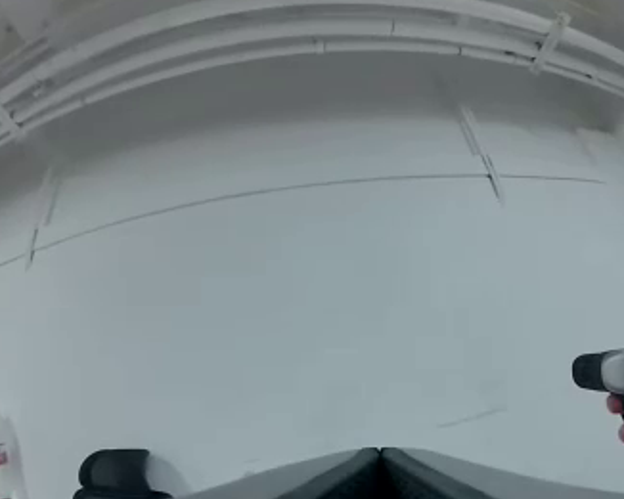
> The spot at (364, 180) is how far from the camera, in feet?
4.2 ft
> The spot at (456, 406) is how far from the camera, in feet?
2.7 ft
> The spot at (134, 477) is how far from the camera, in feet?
2.5 ft
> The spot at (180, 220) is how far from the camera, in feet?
4.2 ft
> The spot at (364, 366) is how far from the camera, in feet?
3.1 ft
